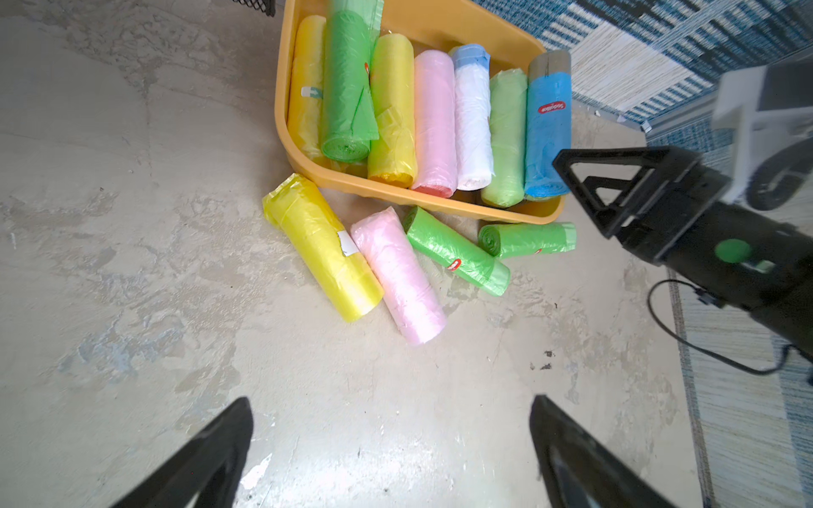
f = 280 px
Turn this photo 90° to the right: does the green roll at (436, 240) end up above or below the yellow roll at (294, 205)? Below.
Listing the green roll at (436, 240) and the yellow roll at (294, 205) by position from left to right, someone accidentally reversed the order. Which ended up last, the yellow roll at (294, 205) or the green roll at (436, 240)? The yellow roll.
